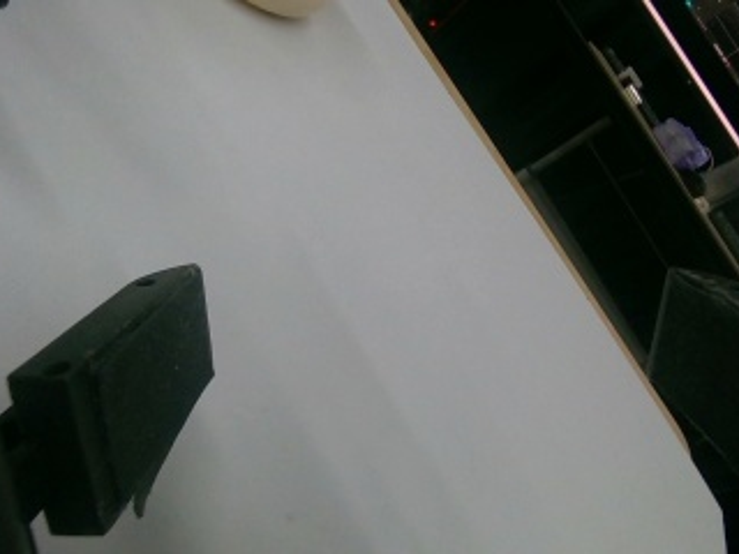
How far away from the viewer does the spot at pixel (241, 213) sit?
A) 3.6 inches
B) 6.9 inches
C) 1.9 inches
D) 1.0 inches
B
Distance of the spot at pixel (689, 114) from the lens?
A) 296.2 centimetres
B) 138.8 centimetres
B
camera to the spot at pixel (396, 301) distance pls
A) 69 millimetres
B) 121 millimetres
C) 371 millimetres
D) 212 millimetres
D
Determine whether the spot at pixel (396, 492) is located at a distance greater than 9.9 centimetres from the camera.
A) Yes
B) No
A
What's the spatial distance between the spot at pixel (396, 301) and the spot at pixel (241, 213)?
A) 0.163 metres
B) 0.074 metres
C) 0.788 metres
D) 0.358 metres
B
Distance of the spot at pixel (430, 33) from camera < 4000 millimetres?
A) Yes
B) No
A
